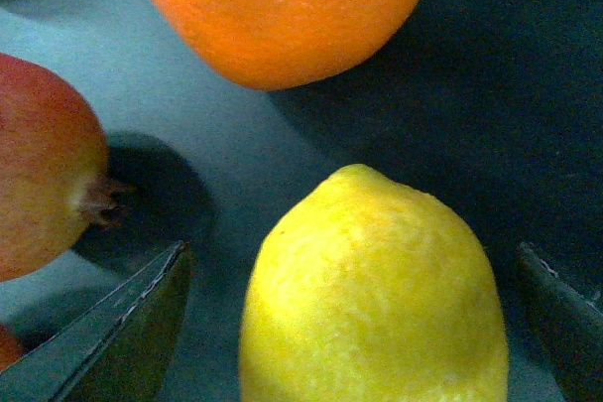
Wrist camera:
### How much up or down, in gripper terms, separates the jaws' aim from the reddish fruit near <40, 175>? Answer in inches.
0.7 inches up

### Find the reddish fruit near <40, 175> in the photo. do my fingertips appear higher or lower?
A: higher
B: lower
B

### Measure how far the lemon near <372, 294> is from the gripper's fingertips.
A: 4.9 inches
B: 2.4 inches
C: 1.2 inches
C

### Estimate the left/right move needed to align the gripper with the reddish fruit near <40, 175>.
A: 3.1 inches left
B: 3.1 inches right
A

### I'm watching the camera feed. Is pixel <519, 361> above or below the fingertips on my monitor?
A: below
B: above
A

